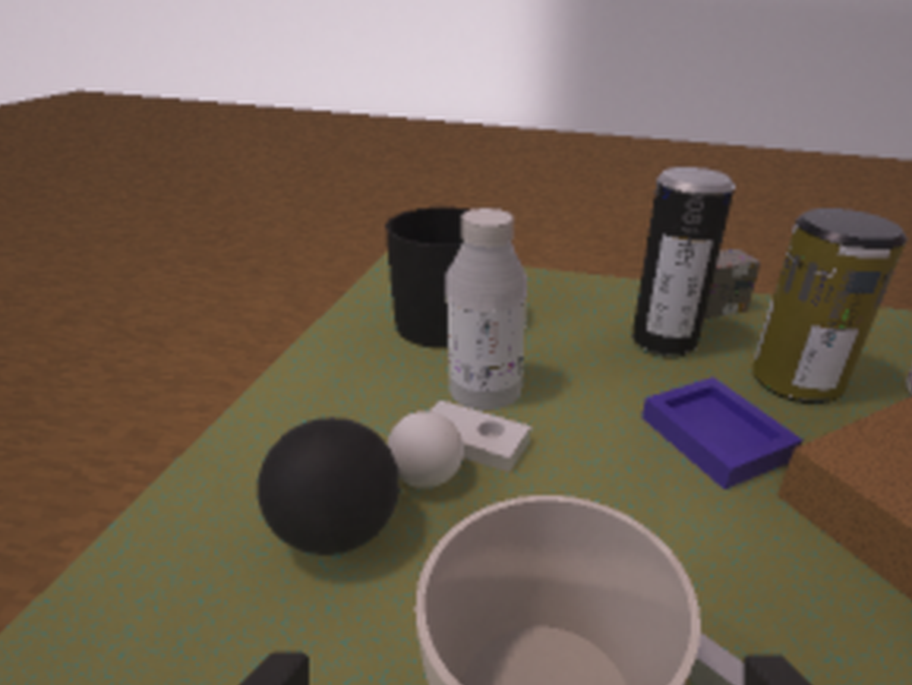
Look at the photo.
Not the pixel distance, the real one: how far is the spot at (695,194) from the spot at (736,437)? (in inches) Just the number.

6

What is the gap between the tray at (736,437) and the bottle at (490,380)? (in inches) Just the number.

3

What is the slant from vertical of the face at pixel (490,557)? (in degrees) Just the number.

5

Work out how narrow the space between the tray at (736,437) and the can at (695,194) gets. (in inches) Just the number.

2

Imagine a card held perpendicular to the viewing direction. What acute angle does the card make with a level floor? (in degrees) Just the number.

60

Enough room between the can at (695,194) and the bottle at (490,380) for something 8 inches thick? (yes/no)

No.

